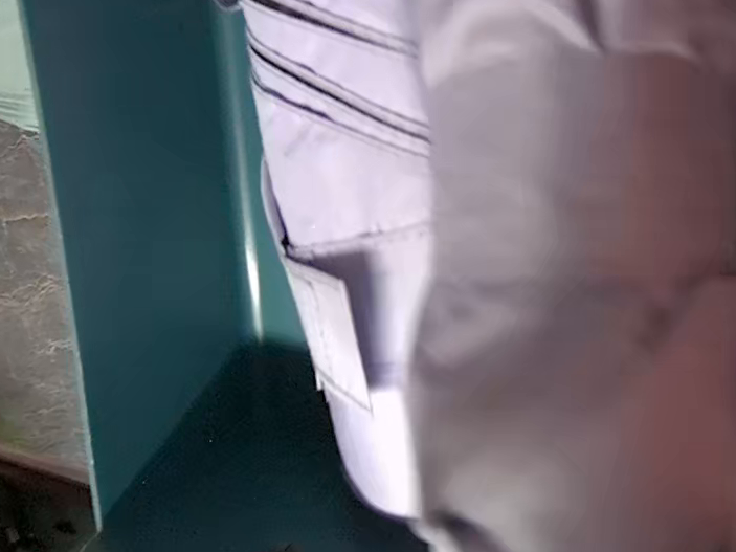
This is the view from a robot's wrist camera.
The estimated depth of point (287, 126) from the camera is 0.159 m.
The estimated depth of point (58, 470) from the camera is 0.422 m.
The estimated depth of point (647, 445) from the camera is 0.093 m.
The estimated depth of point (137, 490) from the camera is 0.208 m.
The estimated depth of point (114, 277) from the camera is 0.193 m.
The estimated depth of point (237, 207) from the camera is 0.223 m.
